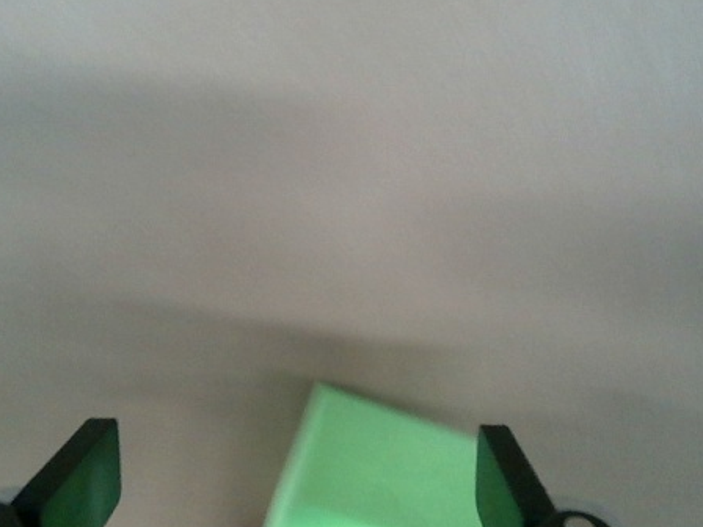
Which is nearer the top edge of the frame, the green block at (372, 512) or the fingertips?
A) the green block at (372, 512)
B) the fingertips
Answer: B)
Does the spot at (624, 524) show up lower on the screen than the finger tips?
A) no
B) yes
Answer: B)
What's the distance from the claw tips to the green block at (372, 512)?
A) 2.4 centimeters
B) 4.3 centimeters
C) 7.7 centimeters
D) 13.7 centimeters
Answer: A)
